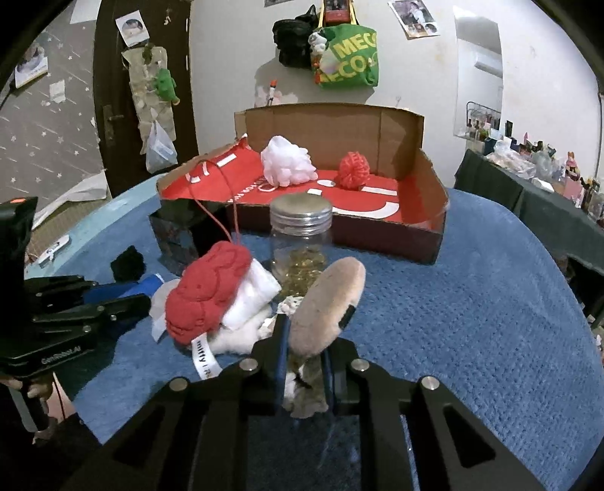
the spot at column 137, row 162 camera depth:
103 cm
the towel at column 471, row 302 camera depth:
16 cm
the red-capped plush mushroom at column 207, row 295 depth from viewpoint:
12 cm
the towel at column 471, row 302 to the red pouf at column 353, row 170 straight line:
25 cm
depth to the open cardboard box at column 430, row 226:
18 cm
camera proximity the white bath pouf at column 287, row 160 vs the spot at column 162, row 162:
the white bath pouf at column 287, row 160
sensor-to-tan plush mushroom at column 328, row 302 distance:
9 cm
